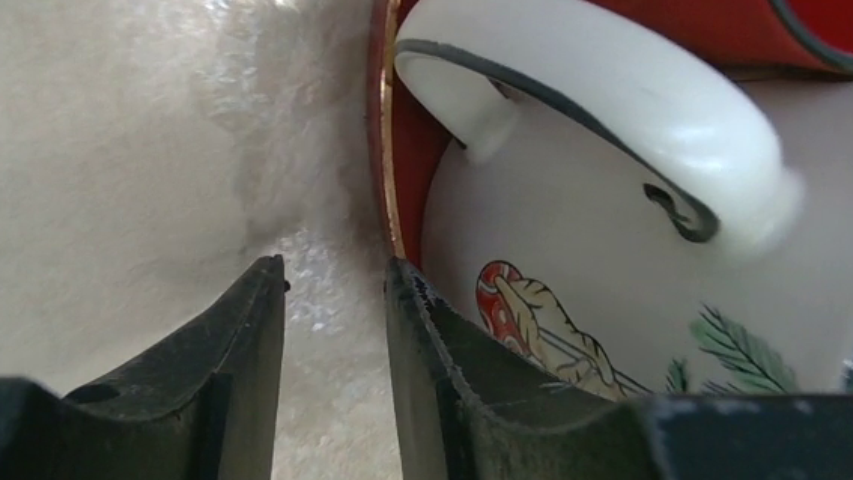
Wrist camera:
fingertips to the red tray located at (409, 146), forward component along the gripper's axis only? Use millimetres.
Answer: 45 mm.
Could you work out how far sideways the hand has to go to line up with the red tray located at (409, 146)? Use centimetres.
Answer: Right 2.1 cm.
